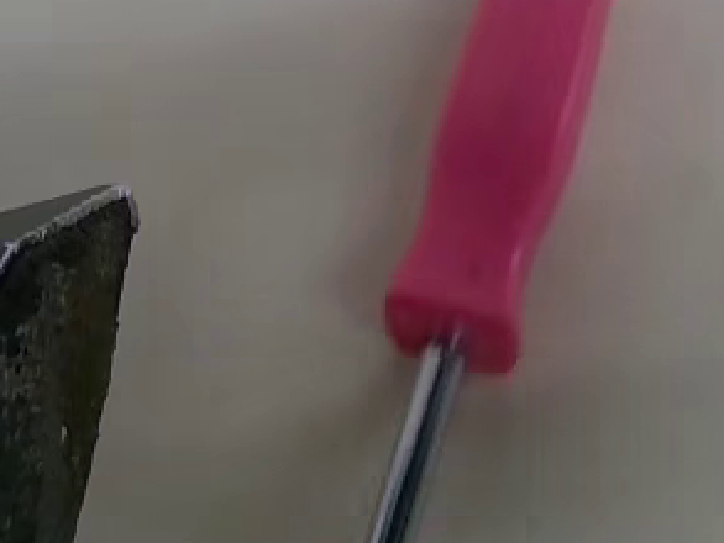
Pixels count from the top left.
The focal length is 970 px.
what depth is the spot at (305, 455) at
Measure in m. 0.121 m.
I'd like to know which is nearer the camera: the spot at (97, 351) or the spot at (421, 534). The spot at (97, 351).
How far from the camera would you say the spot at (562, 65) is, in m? 0.137 m.
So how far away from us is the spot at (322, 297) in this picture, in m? 0.134 m.
